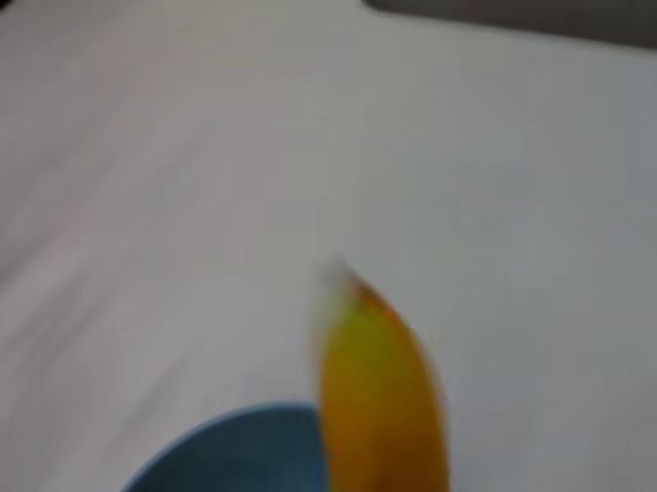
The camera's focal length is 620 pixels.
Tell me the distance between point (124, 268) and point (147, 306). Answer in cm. 3.8
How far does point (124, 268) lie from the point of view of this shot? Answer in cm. 42.2
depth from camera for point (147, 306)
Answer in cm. 40.2
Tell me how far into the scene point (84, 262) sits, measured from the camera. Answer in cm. 42.9
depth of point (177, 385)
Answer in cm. 36.2
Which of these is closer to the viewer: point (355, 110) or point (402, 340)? point (402, 340)
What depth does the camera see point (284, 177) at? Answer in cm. 44.7
